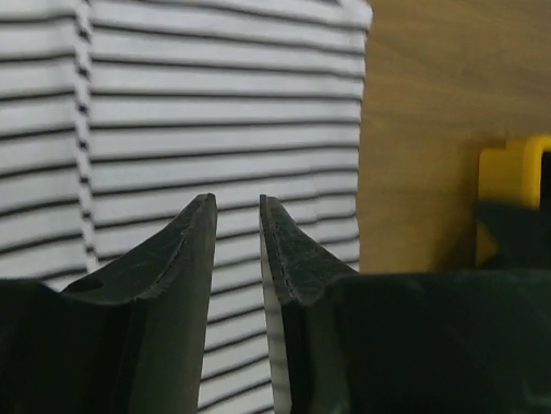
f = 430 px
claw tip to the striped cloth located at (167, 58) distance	13.7 centimetres
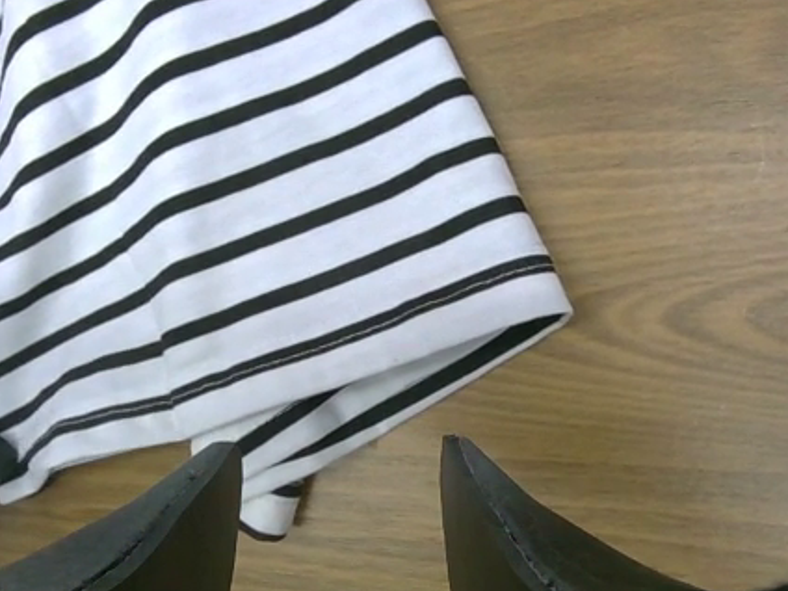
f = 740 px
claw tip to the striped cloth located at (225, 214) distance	10.5 centimetres
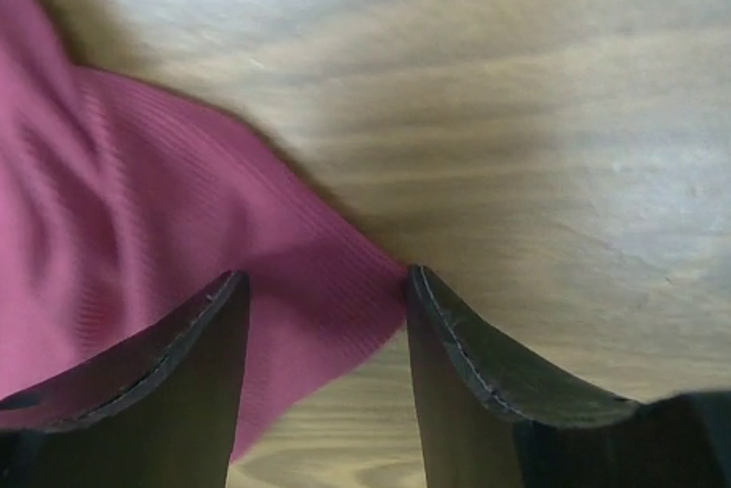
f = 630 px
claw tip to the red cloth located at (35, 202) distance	7.3 centimetres
